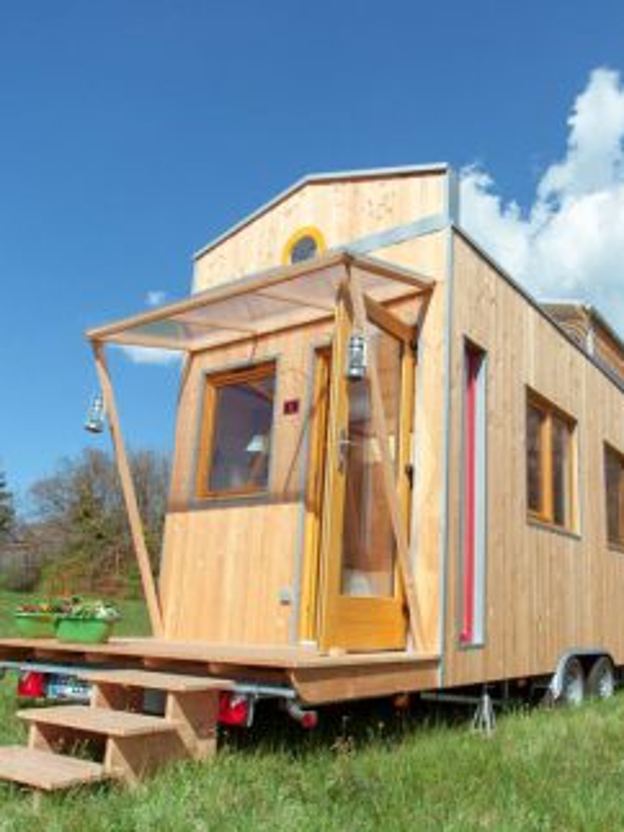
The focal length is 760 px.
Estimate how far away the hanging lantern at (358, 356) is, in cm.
392.8
